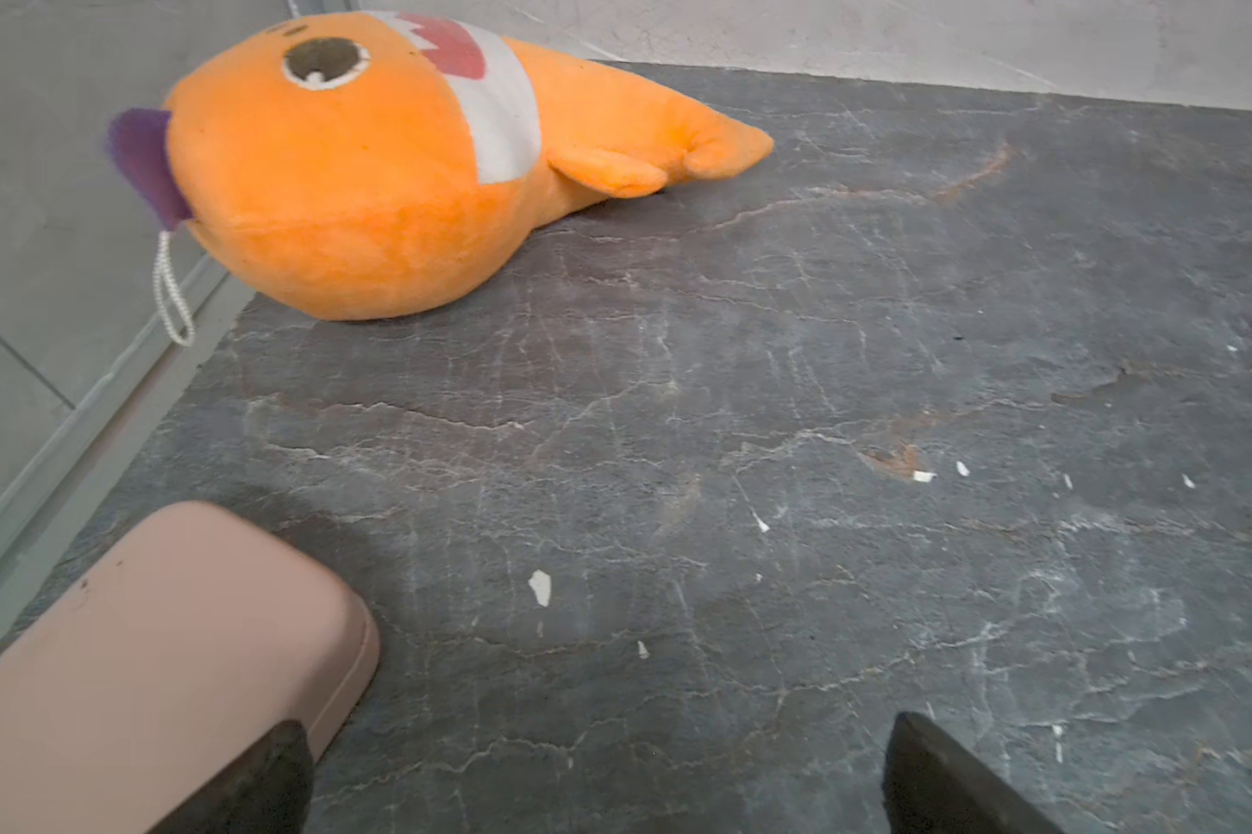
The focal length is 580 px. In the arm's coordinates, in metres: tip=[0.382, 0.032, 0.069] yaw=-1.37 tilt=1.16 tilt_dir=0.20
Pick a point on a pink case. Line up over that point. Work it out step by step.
Pink case: at (87, 701)
Where the gripper would land: (600, 816)
Gap right in the picture ≈ -0.113 m
Gap up in the picture ≈ 0.017 m
Picture right, in the arm's axes = (cos(yaw), sin(yaw)) = (cos(-1.37), sin(-1.37)) = (0.199, -0.980)
Picture up, in the arm's axes = (-sin(yaw), cos(yaw)) = (0.980, 0.199)
Move = gap right · picture right + gap up · picture up = -0.113 · (0.199, -0.980) + 0.017 · (0.980, 0.199) = (-0.006, 0.114) m
Target = tip + move = (0.382, 0.032) + (-0.006, 0.114) = (0.376, 0.146) m
Distance to move = √((-0.006)² + 0.114²) = 0.114 m
Lined up before the move (within 0.02 m)? 0.114 ≥ 0.02, so no
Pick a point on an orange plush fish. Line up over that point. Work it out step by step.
Orange plush fish: at (382, 171)
Where the gripper would land: (600, 816)
Gap right in the picture ≈ -0.063 m
Gap up in the picture ≈ 0.141 m
Picture right, in the arm's axes = (cos(yaw), sin(yaw)) = (cos(-1.37), sin(-1.37)) = (0.199, -0.980)
Picture up, in the arm's axes = (-sin(yaw), cos(yaw)) = (0.980, 0.199)
Move = gap right · picture right + gap up · picture up = -0.063 · (0.199, -0.980) + 0.141 · (0.980, 0.199) = (0.126, 0.090) m
Target = tip + move = (0.382, 0.032) + (0.126, 0.090) = (0.508, 0.122) m
Distance to move = √(0.126² + 0.090²) = 0.155 m
Lined up before the move (within 0.02 m)? 0.155 ≥ 0.02, so no
